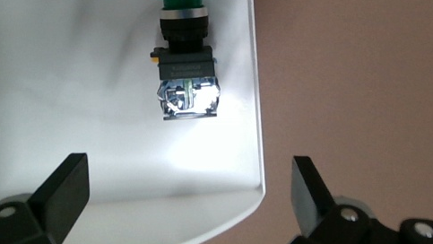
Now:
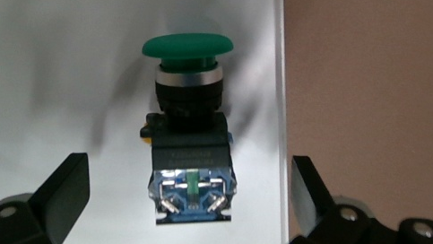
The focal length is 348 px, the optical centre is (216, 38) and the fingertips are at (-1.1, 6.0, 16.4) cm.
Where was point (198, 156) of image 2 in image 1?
[191, 68]
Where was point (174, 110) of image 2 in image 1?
[173, 37]
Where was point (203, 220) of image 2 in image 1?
[197, 116]
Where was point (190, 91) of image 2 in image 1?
[184, 22]
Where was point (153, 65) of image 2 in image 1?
[157, 11]
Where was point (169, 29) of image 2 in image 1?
out of view
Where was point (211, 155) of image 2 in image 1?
[200, 68]
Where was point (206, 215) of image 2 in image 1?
[199, 112]
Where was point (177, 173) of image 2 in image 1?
[177, 81]
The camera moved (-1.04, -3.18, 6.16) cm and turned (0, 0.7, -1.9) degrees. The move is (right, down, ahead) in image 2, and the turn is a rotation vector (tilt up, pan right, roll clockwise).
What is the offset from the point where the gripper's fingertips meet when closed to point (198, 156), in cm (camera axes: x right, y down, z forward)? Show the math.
Match in image 1: (191, 68)
Lens distortion: small
With the camera's turn undone = (191, 68) rotated by (0, -0.7, 1.9) degrees = (186, 67)
Shift in y = 67 - 156 = -89 px
Pixels from centre = 67 - 38 = 29 px
Depth = (focal length * move down - pixels from centre * move ahead) / shift = (348 * (-3.18) - 29 * 6.16) / (-89) = (-1106.64 - 178.64) / (-89) = -1285.28 / (-89) = 14.4 cm
Right of the camera = (x - centre x) * depth / focal length = (198 - 216) * 14.4 / 348 = -0.7 cm
Down from the camera = (y - centre y) * depth / focal length = (156 - 38) * 14.4 / 348 = 4.9 cm
Offset = (right, down, depth) - fingertips = (-0.7, 4.9, 14.4) - (-1.1, 6.0, 16.4) = (0.4, -1.1, -2.0) cm
Between the fingers? maybe
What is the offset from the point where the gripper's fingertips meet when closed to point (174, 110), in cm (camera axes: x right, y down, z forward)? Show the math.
Match in image 1: (173, 37)
Lens distortion: small
With the camera's turn undone = (173, 37) rotated by (0, -0.7, 1.9) degrees = (169, 36)
Shift in y = 36 - 110 = -74 px
Pixels from centre = 36 - 38 = -2 px
Depth = (focal length * move down - pixels from centre * move ahead) / shift = (348 * (-3.18) - (-2) * 6.16) / (-74) = (-1106.64 - (-12.32)) / (-74) = -1094.32 / (-74) = 14.8 cm
Right of the camera = (x - centre x) * depth / focal length = (174 - 216) * 14.8 / 348 = -1.8 cm
Down from the camera = (y - centre y) * depth / focal length = (110 - 38) * 14.8 / 348 = 3.1 cm
Offset = (right, down, depth) - fingertips = (-1.8, 3.1, 14.8) - (-1.1, 6.0, 16.4) = (-0.7, -2.9, -1.6) cm
Between the fingers? no
